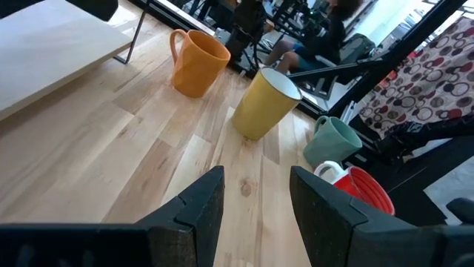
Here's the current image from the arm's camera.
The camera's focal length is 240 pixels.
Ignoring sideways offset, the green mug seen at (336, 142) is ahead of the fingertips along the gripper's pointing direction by 35.8 cm.
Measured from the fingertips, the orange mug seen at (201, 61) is 34.4 cm away.
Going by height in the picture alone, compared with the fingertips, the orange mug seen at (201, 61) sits higher.
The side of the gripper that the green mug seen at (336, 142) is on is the right.
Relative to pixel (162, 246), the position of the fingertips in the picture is higher.
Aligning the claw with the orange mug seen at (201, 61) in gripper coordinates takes 7.5 cm to the left and 3.4 cm up.
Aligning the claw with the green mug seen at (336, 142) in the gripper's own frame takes 18.8 cm to the right and 12.3 cm down.
